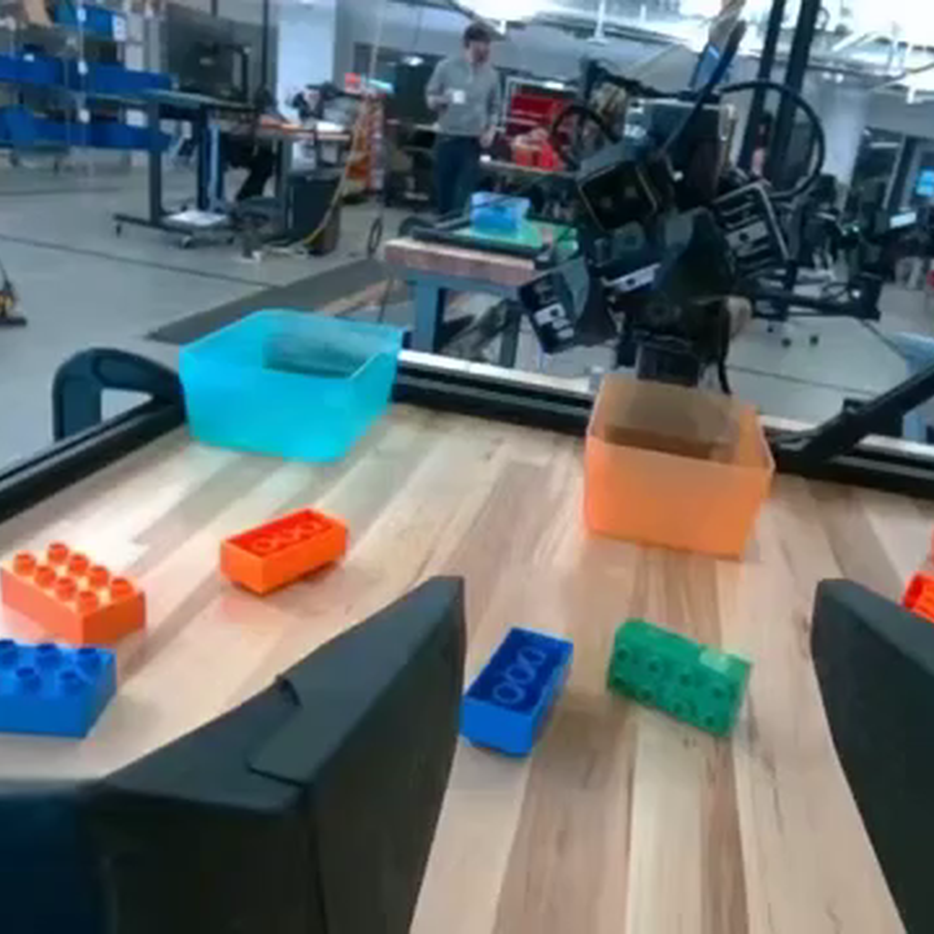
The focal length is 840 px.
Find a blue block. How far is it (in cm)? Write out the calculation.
Location: (6, 686)
Edges: (7, 733), (12, 642)
Apparent size = √((12 - 7)² + (733 - 642)²) = 91 px
True size ≈ 3.6 cm
Depth = focal length · true size / apparent size = 840 · 3.6 / 91 = 33.2 cm
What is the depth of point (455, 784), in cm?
33.2
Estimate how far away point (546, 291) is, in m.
0.606
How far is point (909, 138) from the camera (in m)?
3.784
